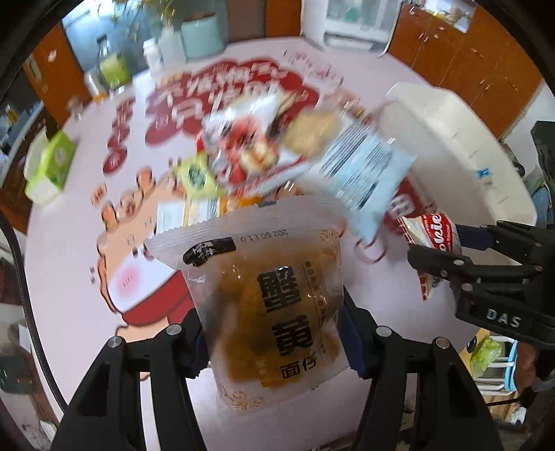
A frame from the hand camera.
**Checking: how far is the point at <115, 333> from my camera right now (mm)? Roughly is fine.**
181

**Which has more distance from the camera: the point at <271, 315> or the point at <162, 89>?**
point at <162, 89>

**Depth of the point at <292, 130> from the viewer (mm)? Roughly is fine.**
240

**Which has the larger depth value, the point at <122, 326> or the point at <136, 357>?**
point at <122, 326>

